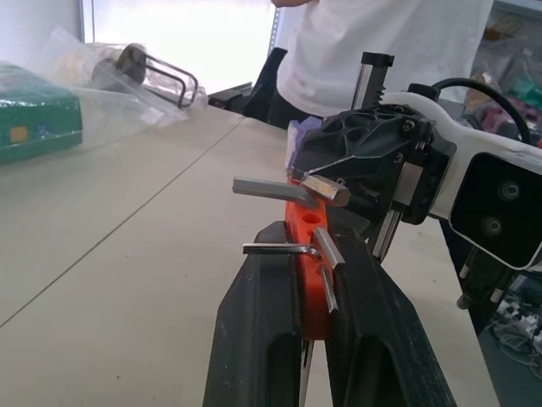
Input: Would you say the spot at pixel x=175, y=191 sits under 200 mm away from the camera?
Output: no
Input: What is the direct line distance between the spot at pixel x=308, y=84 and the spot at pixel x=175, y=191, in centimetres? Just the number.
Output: 40.4
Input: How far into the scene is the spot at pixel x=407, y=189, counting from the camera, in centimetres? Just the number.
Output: 15.6
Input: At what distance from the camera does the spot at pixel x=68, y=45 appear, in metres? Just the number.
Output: 0.590
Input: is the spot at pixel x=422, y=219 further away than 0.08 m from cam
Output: yes
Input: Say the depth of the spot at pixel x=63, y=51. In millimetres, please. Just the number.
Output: 589
